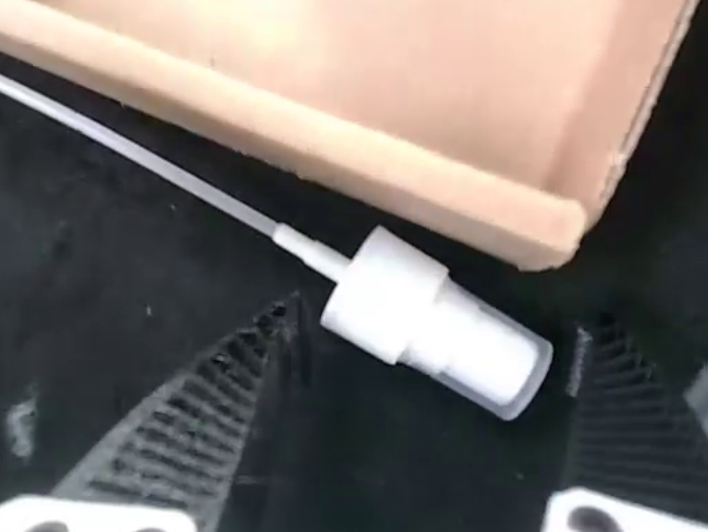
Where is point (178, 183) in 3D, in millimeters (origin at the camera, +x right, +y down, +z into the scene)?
(-41, -19, 144)

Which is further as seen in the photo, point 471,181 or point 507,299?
point 507,299

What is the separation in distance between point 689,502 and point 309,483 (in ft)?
0.26

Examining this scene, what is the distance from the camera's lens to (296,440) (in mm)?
139

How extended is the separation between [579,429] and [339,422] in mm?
56

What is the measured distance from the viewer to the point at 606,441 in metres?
0.09

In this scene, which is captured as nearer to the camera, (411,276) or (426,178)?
(426,178)

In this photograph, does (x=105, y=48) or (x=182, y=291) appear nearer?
(x=105, y=48)

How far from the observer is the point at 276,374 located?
11.2cm

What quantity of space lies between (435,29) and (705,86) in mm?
56

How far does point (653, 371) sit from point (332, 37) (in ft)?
0.31

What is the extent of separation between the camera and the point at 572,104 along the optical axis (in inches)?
5.15

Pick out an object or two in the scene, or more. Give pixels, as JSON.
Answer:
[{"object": "box", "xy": [335, 119]}]

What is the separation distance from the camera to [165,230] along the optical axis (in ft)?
0.47

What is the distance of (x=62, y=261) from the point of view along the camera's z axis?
149 mm

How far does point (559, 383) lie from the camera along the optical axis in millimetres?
130

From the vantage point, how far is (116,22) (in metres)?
0.15

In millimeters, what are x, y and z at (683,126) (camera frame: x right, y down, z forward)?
(66, -28, 124)
